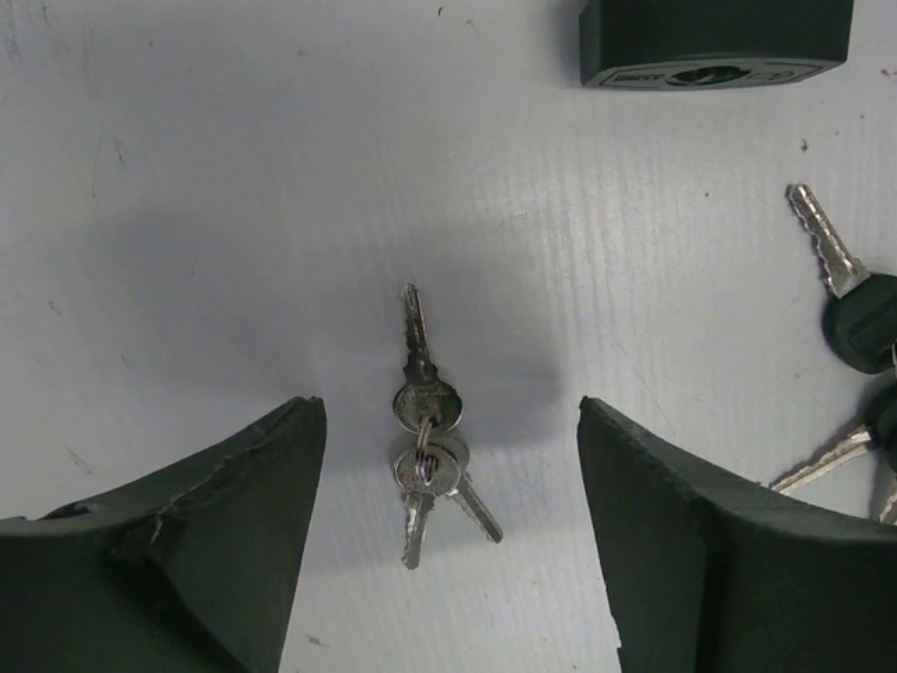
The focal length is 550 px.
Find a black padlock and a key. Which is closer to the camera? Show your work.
Black padlock: at (683, 45), depth: about 11.5 cm
Key: at (861, 311), depth: about 15.6 cm
Depths: 11.5 < 15.6
Closer to the camera: black padlock
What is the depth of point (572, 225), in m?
0.149
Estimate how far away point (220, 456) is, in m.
0.098
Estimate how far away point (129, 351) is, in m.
0.148
